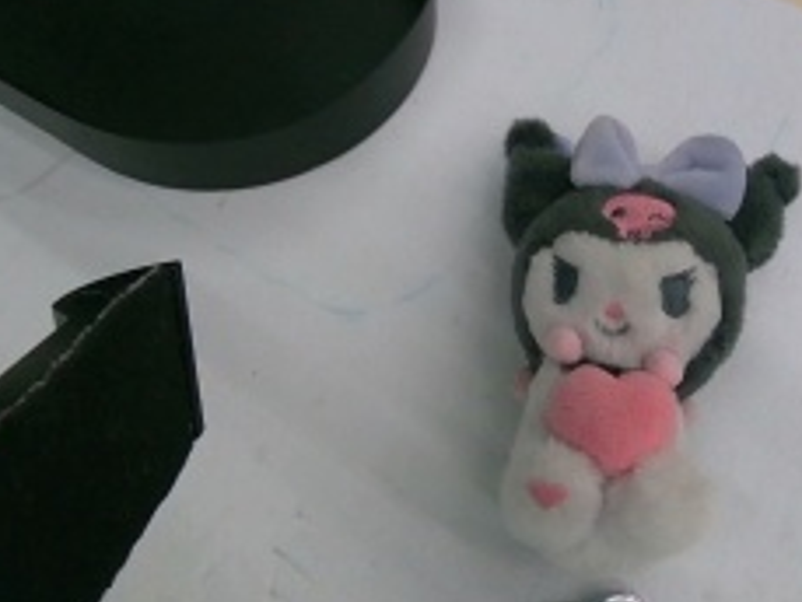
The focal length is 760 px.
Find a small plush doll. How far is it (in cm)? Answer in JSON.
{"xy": [639, 239], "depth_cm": 19.4}
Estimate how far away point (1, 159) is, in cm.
25.7
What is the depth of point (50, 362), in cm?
6.5
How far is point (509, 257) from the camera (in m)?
0.250
